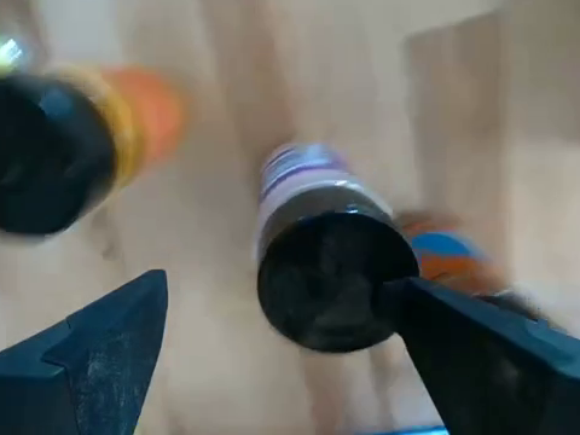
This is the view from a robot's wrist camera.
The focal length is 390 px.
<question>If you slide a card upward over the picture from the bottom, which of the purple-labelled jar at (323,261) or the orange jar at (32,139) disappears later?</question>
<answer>The orange jar</answer>
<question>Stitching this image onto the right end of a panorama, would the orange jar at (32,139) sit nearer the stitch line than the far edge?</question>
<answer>Yes</answer>
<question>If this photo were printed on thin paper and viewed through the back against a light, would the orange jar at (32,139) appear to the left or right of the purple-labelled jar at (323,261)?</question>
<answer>Right</answer>
